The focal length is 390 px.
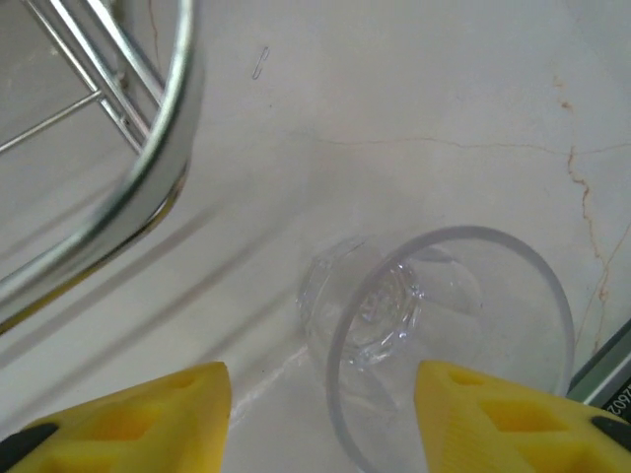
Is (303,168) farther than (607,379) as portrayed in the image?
No

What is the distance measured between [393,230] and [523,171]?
68mm

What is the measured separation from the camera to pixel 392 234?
0.16 meters

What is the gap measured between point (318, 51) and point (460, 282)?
10.8cm

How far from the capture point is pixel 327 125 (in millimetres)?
147

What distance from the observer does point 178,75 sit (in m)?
0.13

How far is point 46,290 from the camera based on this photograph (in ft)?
0.41

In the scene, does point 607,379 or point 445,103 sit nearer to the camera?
point 445,103

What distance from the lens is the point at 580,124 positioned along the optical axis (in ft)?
0.58

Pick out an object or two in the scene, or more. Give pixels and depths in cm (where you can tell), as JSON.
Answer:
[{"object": "white table", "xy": [414, 89], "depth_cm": 15.5}, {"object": "clear cup", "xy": [394, 310]}]

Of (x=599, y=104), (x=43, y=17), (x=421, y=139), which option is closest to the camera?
(x=43, y=17)

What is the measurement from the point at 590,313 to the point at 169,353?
0.19 metres

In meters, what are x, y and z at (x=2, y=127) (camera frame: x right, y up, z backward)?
(-0.097, 0.034, -0.119)

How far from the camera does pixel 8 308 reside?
4.85 inches

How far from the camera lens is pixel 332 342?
14.5 cm

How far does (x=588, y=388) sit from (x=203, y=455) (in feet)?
0.66

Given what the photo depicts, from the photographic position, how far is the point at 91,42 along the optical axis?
12.3cm

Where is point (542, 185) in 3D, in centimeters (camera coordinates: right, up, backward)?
(10.3, 2.3, -17.5)
